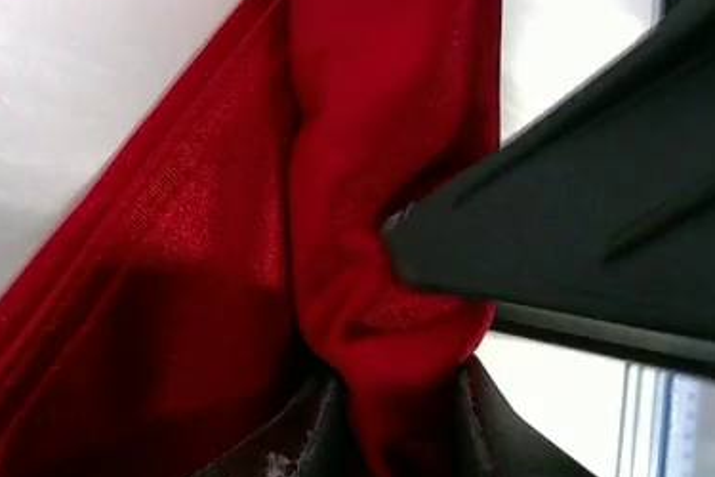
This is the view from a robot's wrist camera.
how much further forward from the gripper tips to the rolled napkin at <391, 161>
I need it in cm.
1.4cm along the approach axis.
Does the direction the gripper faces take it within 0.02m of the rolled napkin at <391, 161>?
no
